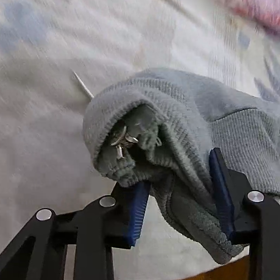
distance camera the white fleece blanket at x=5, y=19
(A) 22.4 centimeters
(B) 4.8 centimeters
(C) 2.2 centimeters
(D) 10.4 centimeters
(A) 22.4 centimeters
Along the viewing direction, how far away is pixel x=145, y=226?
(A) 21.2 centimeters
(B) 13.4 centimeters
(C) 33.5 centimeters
(C) 33.5 centimeters
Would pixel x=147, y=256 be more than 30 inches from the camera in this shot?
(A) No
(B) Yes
(A) No
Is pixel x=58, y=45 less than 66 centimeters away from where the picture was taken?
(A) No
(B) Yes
(B) Yes
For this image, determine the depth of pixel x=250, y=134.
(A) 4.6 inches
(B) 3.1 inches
(A) 4.6 inches
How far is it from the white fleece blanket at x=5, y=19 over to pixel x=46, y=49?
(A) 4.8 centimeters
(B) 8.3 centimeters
(B) 8.3 centimeters
